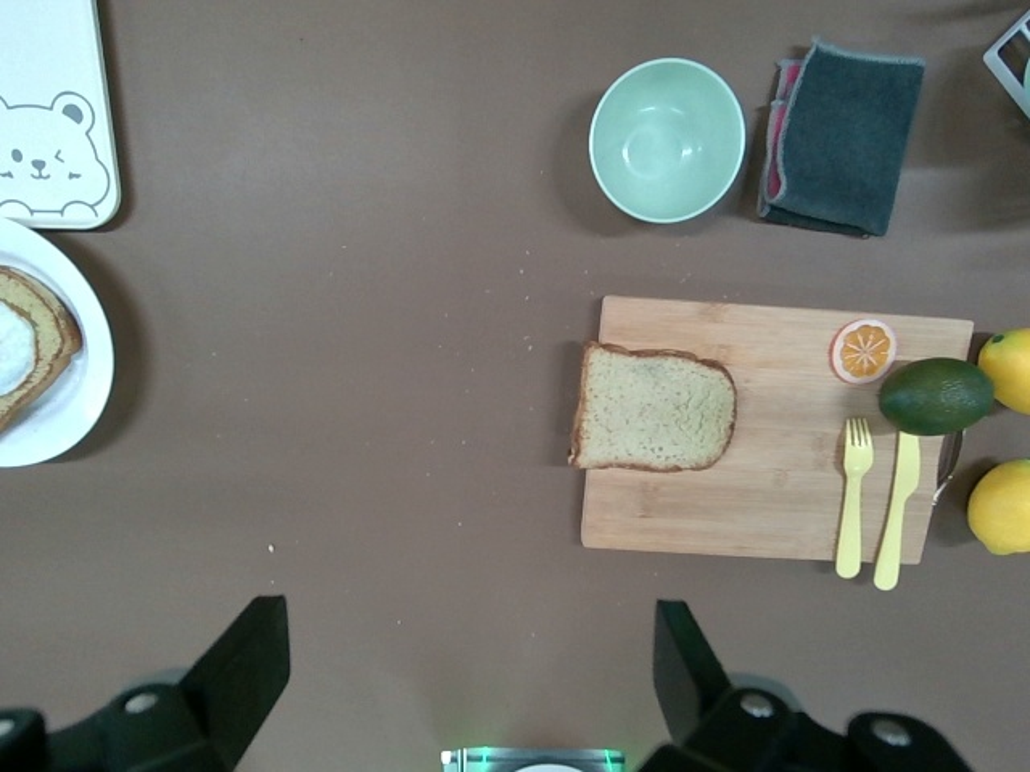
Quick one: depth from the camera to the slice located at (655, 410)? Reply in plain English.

Depth: 0.552 meters.

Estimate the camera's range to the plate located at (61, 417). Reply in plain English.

The depth is 0.556 meters.

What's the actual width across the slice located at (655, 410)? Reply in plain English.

0.141 meters or so.

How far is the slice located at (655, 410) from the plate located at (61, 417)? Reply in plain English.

Looks like 0.533 meters.

